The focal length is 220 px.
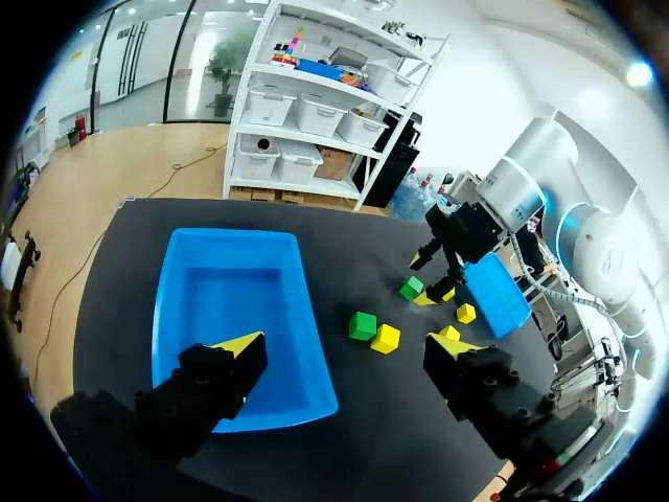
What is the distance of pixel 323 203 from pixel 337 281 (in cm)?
147.5

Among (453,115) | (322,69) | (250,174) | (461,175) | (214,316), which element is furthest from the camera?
(461,175)

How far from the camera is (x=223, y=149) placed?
1761 mm

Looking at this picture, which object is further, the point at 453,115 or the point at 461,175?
the point at 461,175

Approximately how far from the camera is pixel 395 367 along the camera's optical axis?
11.50 inches

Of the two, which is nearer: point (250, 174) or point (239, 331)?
point (239, 331)

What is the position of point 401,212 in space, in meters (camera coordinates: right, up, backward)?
(0.531, 0.399, -1.978)

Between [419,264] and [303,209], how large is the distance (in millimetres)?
263

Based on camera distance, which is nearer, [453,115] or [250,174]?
[250,174]

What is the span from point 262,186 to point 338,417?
1506 millimetres

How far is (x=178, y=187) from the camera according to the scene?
1229mm

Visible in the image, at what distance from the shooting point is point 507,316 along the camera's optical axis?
399 mm

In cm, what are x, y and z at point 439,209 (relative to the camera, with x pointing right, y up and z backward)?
(14.1, 6.8, -30.2)

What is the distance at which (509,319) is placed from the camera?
39.2 centimetres

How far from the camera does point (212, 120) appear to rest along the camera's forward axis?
2020 mm

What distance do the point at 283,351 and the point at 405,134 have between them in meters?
1.824

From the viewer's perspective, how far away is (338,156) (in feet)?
5.273

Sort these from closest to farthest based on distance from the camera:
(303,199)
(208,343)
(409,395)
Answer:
(208,343), (409,395), (303,199)

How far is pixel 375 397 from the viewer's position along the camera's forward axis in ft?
0.820

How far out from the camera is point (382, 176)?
1.773m

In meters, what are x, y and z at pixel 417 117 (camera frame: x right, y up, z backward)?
(0.640, 1.213, -1.586)

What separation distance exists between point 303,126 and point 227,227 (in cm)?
119.6

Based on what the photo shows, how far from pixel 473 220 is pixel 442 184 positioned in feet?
6.790
